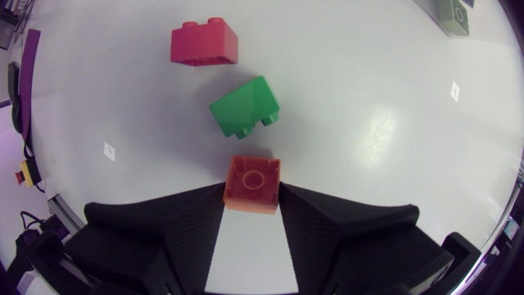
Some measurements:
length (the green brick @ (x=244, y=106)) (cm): 3.1
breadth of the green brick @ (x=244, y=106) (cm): 2.0
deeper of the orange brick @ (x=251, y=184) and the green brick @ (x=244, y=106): orange brick
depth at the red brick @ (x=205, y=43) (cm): 8.3
